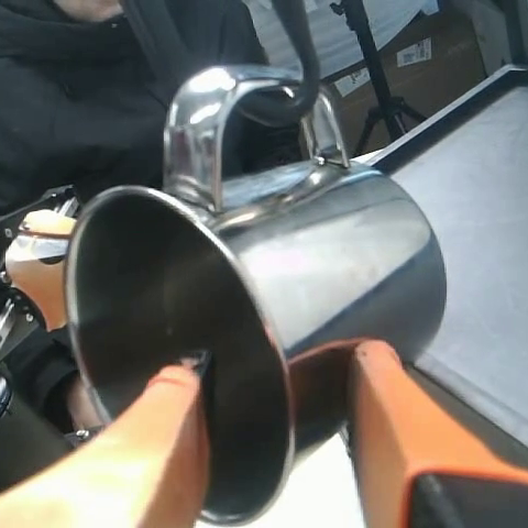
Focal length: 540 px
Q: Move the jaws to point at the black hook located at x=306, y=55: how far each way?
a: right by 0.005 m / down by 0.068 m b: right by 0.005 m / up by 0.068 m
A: b
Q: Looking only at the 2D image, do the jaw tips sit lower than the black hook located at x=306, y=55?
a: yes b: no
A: a
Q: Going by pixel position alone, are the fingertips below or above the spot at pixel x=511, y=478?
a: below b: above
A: b
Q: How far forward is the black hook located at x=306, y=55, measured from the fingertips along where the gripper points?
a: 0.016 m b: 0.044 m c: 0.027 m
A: c
